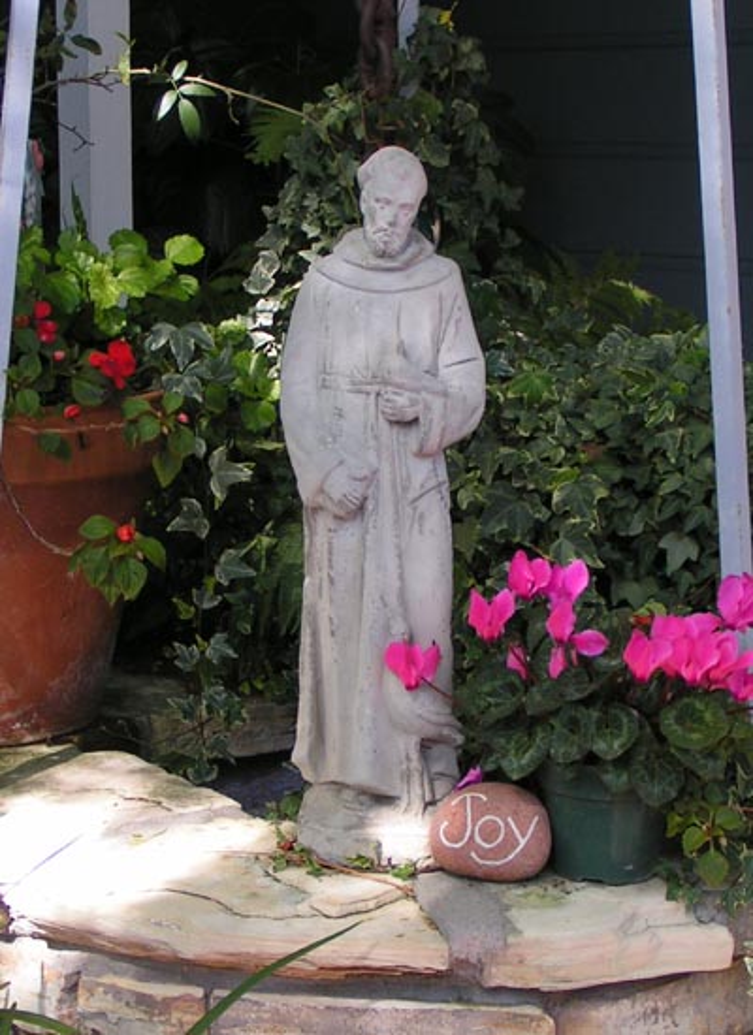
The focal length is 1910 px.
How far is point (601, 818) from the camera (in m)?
3.73
